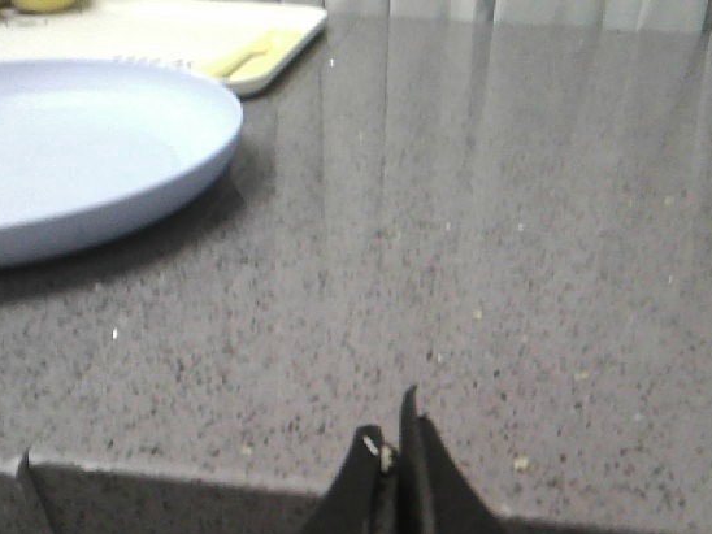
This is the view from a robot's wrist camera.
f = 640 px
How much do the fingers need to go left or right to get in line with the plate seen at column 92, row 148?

It's 0.17 meters left.

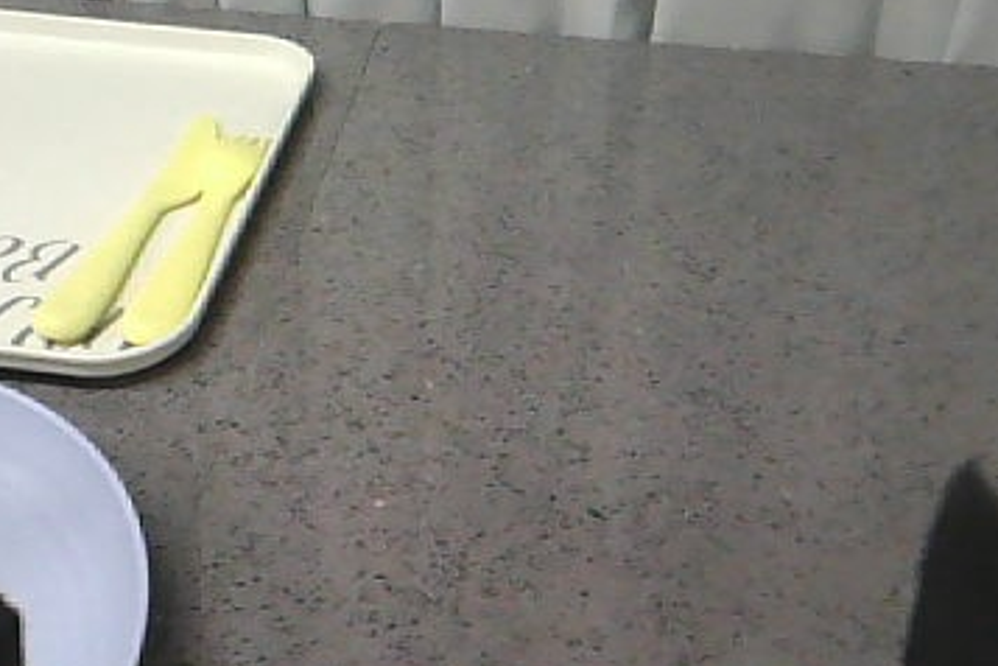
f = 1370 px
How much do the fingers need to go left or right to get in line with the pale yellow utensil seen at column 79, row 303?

It's 0.13 meters left.

